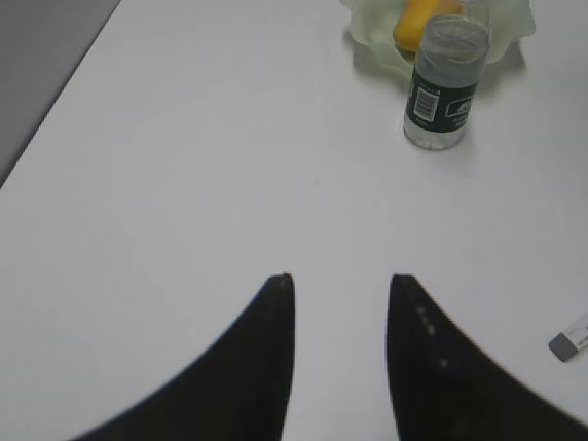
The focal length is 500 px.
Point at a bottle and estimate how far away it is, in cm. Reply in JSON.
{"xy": [453, 49], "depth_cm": 40.9}
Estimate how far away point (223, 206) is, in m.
0.44
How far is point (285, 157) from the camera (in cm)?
47.6
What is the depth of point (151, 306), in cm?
37.3
